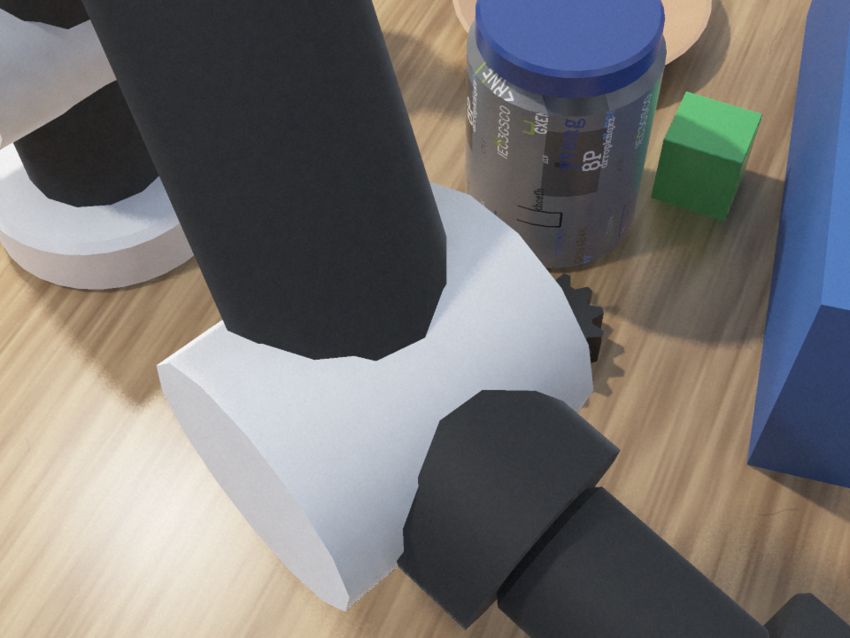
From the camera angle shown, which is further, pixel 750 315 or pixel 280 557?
pixel 750 315

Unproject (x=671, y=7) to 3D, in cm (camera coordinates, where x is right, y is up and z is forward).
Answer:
(14.1, 17.8, 64.2)

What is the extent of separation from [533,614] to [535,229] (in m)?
0.24

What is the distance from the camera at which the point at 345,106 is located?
286 millimetres

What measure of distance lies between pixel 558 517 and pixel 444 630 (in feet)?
0.48

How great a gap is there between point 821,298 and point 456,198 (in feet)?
0.46

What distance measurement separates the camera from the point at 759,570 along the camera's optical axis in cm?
46.1

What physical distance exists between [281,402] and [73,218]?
0.27 m

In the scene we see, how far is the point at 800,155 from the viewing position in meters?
0.54

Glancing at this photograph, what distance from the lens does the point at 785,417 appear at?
452mm

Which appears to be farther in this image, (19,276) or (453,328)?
(19,276)

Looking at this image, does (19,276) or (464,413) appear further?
(19,276)

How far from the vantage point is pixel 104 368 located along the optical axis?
52.4 centimetres

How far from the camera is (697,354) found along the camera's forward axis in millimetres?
522

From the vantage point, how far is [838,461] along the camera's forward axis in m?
0.47

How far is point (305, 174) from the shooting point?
28.7 centimetres

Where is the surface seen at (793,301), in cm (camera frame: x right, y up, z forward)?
(14.9, 0.7, 45.6)
